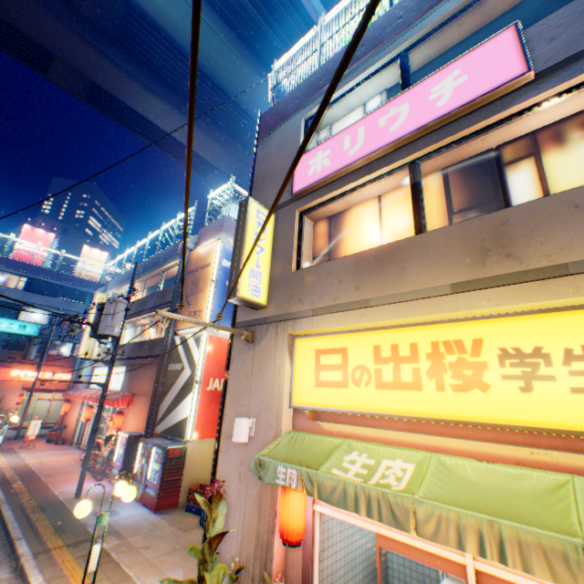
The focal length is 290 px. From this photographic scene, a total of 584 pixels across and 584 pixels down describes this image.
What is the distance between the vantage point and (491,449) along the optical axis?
3600 millimetres

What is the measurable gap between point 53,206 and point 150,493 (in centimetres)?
8914

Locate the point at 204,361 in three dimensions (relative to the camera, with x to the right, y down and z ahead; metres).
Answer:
(-3.78, 3.03, 12.67)

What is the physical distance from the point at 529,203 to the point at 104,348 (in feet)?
82.7

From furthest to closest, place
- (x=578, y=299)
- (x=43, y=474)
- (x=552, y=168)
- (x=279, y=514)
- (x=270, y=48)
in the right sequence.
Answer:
(x=270, y=48), (x=43, y=474), (x=279, y=514), (x=552, y=168), (x=578, y=299)

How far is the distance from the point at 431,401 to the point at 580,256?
247cm

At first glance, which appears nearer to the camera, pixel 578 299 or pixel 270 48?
pixel 578 299

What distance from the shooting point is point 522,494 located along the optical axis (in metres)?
3.00

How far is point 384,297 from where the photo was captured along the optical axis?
4.83 metres

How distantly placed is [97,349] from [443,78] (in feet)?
86.5

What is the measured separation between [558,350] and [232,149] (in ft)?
91.2

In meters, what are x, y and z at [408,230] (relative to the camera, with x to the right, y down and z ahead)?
(2.23, -1.18, 5.59)

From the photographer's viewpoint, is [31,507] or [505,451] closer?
[505,451]

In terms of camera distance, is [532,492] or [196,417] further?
[196,417]

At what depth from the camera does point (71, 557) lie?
733 cm

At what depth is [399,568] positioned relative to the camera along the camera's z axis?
6.42 m

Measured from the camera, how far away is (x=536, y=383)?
11.1 ft

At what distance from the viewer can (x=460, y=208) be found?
5055 millimetres

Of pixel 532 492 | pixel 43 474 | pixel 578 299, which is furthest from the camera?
pixel 43 474

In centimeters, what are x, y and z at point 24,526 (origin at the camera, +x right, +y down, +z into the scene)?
(-800, 702, 872)

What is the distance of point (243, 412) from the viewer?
20.5 ft

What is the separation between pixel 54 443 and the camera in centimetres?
2047

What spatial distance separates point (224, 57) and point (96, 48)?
823 centimetres
